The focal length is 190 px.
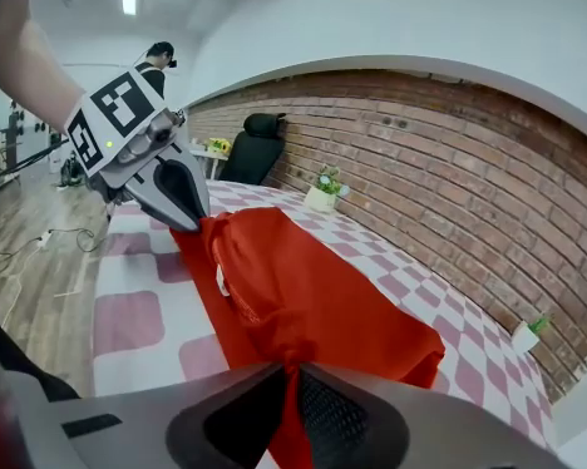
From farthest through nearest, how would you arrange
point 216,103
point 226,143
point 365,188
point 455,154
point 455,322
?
point 216,103, point 226,143, point 365,188, point 455,154, point 455,322

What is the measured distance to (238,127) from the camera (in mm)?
1653

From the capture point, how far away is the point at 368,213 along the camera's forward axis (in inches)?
30.50

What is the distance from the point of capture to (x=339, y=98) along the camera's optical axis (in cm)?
87.4

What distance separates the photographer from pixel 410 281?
16.42 inches

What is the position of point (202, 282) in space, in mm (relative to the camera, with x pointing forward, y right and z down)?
(186, -97, 49)

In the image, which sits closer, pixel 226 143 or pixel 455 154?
pixel 455 154

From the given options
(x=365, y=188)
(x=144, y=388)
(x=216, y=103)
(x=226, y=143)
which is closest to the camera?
(x=144, y=388)

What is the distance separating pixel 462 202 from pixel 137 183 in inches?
31.39

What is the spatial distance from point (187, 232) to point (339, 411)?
0.234m

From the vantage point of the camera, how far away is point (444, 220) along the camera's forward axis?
0.556m

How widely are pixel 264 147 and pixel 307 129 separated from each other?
28.1 centimetres

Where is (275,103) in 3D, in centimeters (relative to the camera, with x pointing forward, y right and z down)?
(125.4, -12.6, -93.6)

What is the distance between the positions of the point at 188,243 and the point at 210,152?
173.5 centimetres

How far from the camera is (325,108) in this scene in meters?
0.936

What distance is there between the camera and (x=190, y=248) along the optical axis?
214 mm

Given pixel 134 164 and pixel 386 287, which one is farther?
pixel 386 287

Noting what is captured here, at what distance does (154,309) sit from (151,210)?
10.9cm

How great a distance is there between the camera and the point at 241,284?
0.165 m

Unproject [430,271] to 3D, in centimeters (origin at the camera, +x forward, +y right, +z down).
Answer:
(56.1, 47.6, 11.1)

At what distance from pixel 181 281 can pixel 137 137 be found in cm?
16.6

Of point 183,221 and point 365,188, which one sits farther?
point 365,188

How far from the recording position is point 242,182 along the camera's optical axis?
1.175 metres
